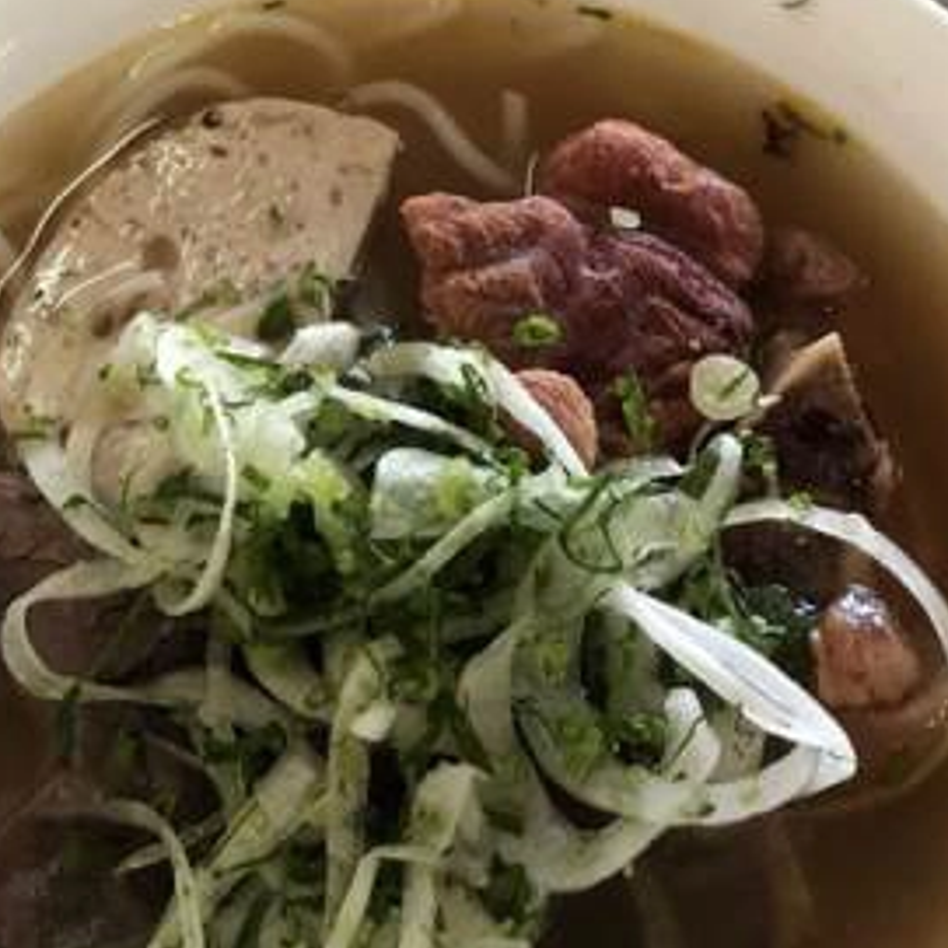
the sliced white onion at column 736, row 673 width (real) ... 0.7 cm.
farther target (the sliced white onion at column 736, row 673, the pork slice at column 190, row 236) ... The pork slice.
